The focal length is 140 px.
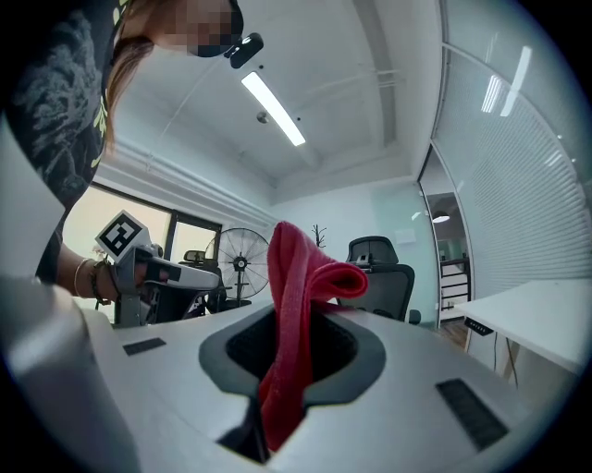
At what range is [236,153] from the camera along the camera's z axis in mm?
2667

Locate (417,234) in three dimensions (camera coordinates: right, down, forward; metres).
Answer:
(1.850, 0.011, 1.725)

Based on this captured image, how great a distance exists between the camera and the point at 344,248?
230.3 centimetres

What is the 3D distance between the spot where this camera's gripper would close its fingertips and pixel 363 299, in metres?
0.887

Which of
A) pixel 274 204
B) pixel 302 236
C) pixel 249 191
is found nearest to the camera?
pixel 302 236

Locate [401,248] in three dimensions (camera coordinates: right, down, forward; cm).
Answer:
(160.7, 22.2, 181.3)

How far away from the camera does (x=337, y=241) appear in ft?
7.850

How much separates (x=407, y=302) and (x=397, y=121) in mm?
3014

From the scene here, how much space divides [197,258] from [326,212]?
2.347 metres

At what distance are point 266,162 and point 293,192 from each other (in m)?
0.969

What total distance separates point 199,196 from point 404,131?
11.980 feet

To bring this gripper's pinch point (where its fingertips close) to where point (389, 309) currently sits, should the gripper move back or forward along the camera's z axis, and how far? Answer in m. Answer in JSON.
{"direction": "forward", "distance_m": 0.579}

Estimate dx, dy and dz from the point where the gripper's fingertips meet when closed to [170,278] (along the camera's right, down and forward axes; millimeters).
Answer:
(-161, 8, 39)

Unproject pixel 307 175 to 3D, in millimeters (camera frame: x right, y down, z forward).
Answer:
(276, -1369, 3165)

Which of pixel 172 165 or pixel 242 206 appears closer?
pixel 172 165

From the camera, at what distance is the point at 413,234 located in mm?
1755

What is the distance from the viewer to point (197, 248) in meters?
2.176

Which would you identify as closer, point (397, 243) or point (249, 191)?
point (397, 243)

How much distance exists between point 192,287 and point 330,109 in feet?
9.549

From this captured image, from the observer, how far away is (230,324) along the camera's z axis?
65 mm

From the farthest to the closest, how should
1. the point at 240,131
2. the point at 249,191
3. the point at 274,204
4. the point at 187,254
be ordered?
the point at 274,204
the point at 249,191
the point at 240,131
the point at 187,254

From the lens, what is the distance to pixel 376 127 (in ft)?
6.461

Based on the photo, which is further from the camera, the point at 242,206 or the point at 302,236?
the point at 242,206

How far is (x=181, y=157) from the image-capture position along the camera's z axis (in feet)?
5.621

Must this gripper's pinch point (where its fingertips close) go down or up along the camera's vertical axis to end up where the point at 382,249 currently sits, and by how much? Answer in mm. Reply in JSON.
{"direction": "down", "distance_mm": 49}

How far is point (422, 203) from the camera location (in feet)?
5.770

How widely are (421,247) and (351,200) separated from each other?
1405 millimetres
